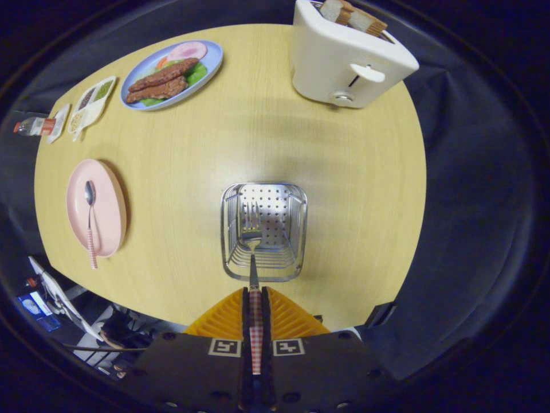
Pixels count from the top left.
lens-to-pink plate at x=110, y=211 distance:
24.2 centimetres
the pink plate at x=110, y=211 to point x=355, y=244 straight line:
44.0 centimetres
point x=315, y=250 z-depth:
26.9 centimetres
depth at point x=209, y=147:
24.8 centimetres
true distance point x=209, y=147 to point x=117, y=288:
42.4 centimetres
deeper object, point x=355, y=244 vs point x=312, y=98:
Point x=355, y=244
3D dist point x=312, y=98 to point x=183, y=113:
20.6 centimetres
